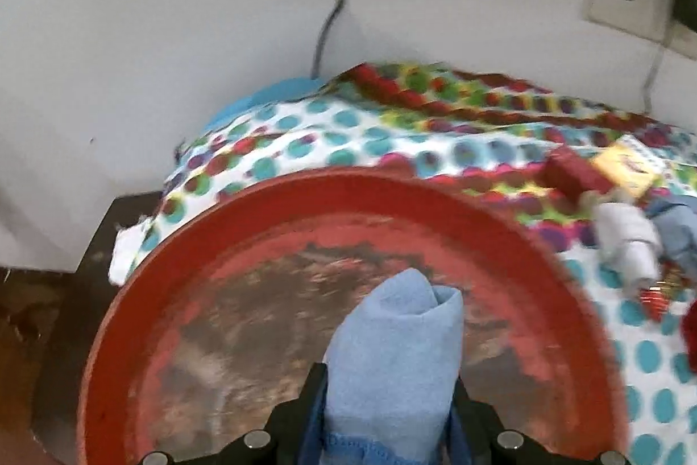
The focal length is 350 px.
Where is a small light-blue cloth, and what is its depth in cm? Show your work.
Pixel: (393, 357)
Edges: (328, 380), (450, 405)
Size in the image = sqrt((450 - 328)^2 + (405 - 380)^2) = 125 px
True size: about 3.7 cm
Distance = focal length * true size / size in the image = 350 * 3.7 / 125 = 10.4 cm
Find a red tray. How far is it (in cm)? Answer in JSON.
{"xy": [216, 329], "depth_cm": 22.0}
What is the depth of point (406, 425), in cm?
9.4
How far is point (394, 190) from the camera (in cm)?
23.5
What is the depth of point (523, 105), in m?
0.33
